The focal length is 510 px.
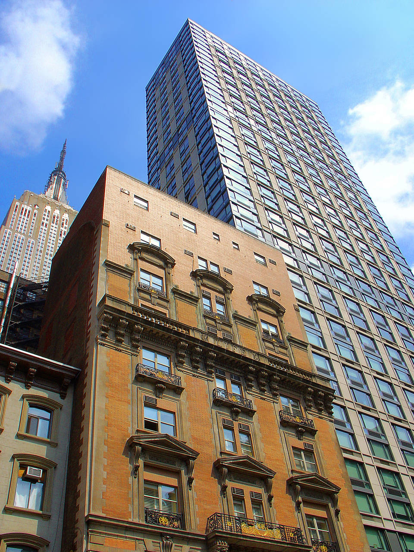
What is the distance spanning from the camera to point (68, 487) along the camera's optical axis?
24609 mm

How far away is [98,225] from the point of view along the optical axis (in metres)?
36.9

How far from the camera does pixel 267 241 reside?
56750mm

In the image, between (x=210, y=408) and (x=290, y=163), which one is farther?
(x=290, y=163)

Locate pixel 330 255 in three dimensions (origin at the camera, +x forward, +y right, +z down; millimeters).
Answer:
(64000, 15371, -2611)

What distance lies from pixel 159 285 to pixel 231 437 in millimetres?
11701

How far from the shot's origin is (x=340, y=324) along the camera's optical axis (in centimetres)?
5356

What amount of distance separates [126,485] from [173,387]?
6941mm

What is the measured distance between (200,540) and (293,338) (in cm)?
2023

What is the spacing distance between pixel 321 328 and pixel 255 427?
20827 mm

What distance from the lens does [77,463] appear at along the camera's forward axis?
81.1 feet

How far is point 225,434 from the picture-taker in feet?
98.9

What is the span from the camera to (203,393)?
31.1 meters

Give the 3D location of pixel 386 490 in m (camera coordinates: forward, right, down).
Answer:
(39.75, 13.93, 16.67)

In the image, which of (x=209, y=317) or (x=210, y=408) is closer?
(x=210, y=408)

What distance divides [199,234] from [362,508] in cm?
2417

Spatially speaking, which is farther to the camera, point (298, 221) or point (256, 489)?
point (298, 221)

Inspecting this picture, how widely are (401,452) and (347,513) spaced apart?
15128 millimetres

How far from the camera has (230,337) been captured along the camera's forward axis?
36.7 meters

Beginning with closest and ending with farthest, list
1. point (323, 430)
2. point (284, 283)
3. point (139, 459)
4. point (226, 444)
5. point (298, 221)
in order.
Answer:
point (139, 459) < point (226, 444) < point (323, 430) < point (284, 283) < point (298, 221)

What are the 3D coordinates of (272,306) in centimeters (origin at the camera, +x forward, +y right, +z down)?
(4256, 542, 256)

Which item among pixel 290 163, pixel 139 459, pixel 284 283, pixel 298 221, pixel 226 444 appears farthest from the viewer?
pixel 290 163

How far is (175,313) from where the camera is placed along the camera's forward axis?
34.9 meters
